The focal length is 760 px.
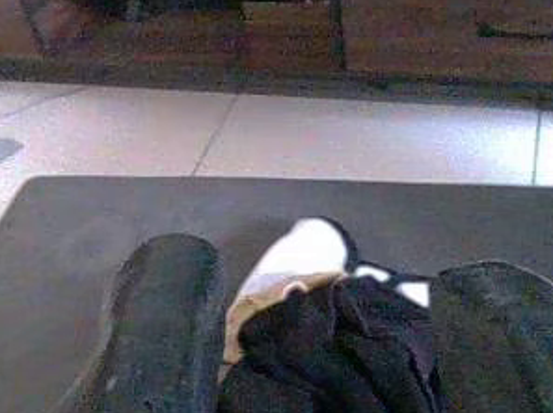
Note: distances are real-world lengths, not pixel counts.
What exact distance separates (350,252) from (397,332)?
0.617 ft

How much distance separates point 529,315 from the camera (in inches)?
3.14

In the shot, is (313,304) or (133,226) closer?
(313,304)

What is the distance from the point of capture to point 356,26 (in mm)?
1166

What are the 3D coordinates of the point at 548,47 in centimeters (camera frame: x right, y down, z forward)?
(38.7, -22.7, 109.1)

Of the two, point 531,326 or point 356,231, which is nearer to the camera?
point 531,326

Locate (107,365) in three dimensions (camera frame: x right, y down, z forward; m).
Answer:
(-0.016, 0.015, 0.072)

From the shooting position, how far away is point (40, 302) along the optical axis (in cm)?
67.4

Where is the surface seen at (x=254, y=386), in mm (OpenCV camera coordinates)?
(-13, 100, 423)

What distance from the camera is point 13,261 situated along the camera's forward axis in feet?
2.36

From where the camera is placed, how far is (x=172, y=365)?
7.1 cm

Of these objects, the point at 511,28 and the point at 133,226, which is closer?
the point at 133,226

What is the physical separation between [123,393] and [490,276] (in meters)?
0.05

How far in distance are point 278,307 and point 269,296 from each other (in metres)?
0.09

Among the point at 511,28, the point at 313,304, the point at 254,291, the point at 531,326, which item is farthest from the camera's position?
the point at 511,28

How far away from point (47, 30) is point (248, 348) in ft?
3.55

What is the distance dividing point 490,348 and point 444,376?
0.062ft

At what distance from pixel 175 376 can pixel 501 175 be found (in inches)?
47.62

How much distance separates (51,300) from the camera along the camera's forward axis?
26.50 inches

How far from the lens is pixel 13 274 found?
70.7 cm

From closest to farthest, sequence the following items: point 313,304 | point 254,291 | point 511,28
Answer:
point 313,304 → point 254,291 → point 511,28

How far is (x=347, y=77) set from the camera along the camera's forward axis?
1242 millimetres

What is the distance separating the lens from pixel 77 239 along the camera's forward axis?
725mm
